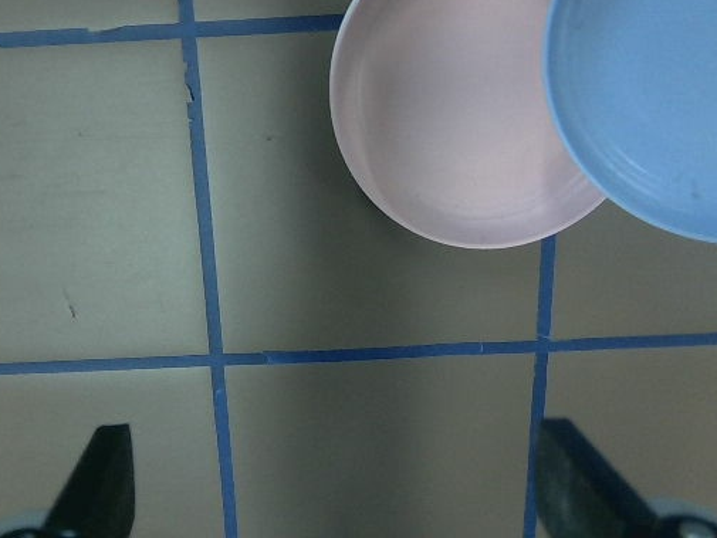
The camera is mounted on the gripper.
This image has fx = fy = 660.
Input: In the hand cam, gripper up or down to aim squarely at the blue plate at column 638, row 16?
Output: up
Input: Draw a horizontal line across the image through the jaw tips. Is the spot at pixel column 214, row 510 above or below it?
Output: below
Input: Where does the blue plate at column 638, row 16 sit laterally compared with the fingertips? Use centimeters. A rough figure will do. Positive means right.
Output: +18
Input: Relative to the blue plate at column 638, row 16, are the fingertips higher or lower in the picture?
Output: lower
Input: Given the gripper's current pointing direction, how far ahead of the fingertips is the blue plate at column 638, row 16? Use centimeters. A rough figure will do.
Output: 21
